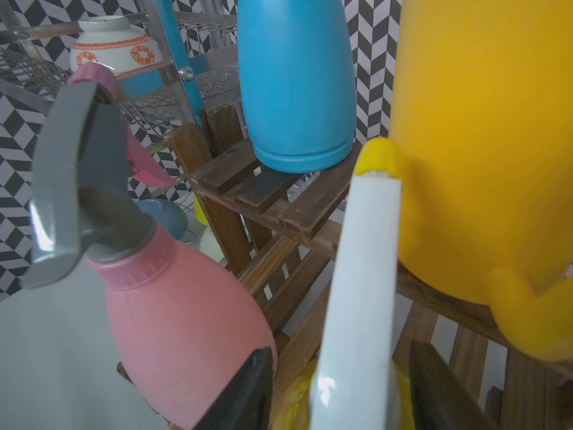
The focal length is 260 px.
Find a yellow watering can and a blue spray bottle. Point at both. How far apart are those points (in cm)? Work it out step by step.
Yellow watering can: at (518, 118), depth ≈ 7.9 cm
Blue spray bottle: at (292, 57), depth ≈ 15.3 cm
Gap in the image plane ≈ 9.3 cm
Depth gap = 15.3 - 7.9 = 7.4 cm
Distance = √(gap in the image plane² + depth gap²) = √(9.3² + 7.4²) = 11.9 cm
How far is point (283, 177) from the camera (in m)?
0.20
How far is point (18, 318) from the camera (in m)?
0.43
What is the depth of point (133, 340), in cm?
12.9
